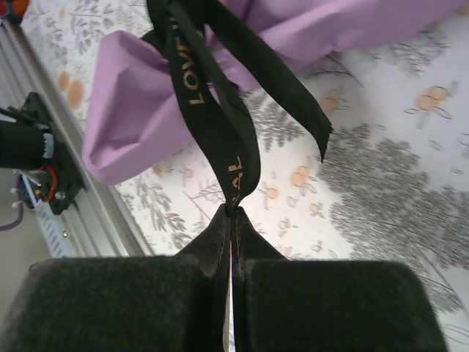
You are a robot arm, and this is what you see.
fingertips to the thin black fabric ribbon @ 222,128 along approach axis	3.1 centimeters.
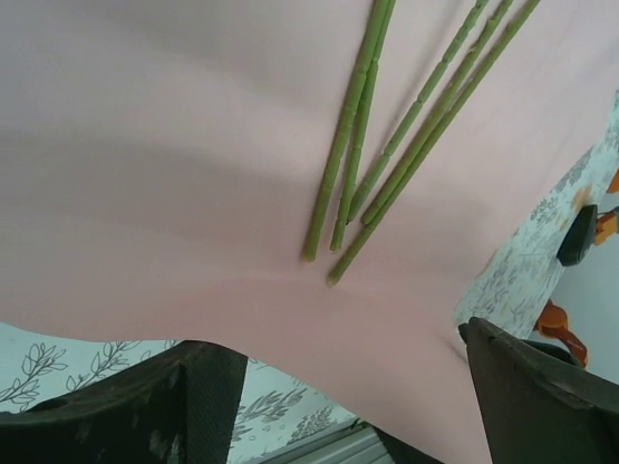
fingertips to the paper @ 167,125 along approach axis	4.2 centimeters.
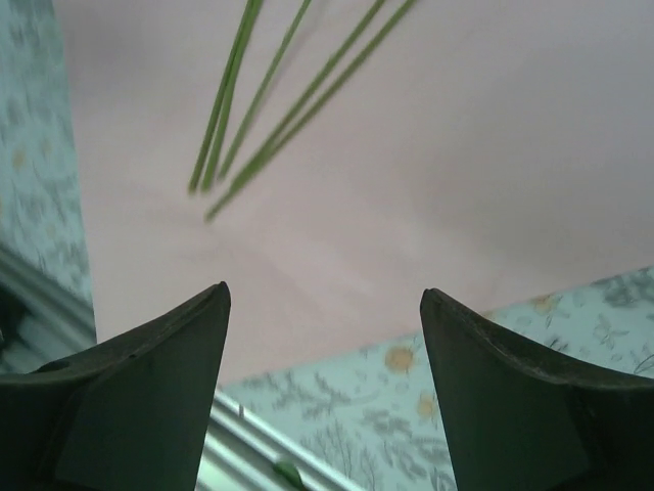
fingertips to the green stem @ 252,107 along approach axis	22.8 centimeters.
